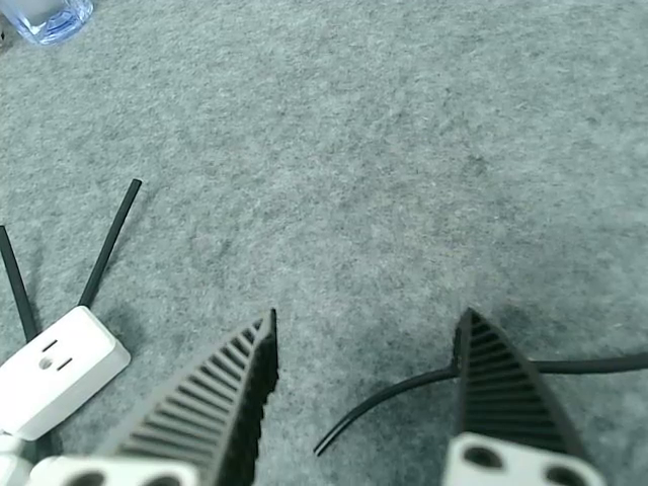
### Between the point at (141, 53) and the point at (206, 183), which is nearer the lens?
In the comparison between the point at (206, 183) and the point at (141, 53), the closer to the camera is the point at (206, 183).

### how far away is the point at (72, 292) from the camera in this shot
The distance between the lens and the point at (72, 292) is 23.0 cm.

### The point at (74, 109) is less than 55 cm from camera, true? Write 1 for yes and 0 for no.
1

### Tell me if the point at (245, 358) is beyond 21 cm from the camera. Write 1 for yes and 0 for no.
0

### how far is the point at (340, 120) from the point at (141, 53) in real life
In the real scene, the point at (141, 53) and the point at (340, 120) are separated by 17.3 cm, point to point.

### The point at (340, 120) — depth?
Looking through the camera, the point at (340, 120) is about 25.3 cm away.

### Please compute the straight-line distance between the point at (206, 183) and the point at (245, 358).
Taking depth into account, the point at (206, 183) and the point at (245, 358) are 16.5 cm apart.

